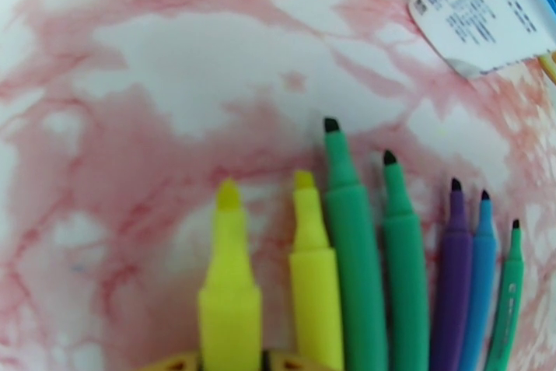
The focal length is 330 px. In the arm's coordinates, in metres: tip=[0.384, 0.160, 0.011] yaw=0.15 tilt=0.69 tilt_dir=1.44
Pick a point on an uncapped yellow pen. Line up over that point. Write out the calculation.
Uncapped yellow pen: at (228, 278)
Where the gripper would land: (245, 367)
Gap right in the picture ≈ -0.009 m
Gap up in the picture ≈ 0.029 m
Picture right, in the arm's axes = (cos(yaw), sin(yaw)) = (cos(0.15), sin(0.15)) = (0.989, 0.149)
Picture up, in the arm's axes = (-sin(yaw), cos(yaw)) = (-0.149, 0.989)
Move = gap right · picture right + gap up · picture up = -0.009 · (0.989, 0.149) + 0.029 · (-0.149, 0.989) = (-0.013, 0.027) m
Target = tip + move = (0.384, 0.160) + (-0.013, 0.027) = (0.371, 0.187) m
Distance to move = √((-0.013)² + 0.027²) = 0.030 m
Lined up already (within 0.02 m)? 0.030 ≥ 0.02, so no
